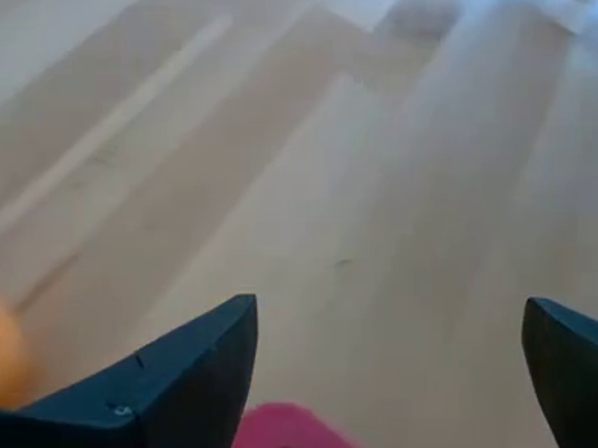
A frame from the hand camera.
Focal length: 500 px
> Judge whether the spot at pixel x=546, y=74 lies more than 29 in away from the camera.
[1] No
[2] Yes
[1]
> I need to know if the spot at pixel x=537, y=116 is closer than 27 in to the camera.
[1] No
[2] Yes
[2]
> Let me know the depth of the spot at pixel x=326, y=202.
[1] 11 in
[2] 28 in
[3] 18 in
[1]
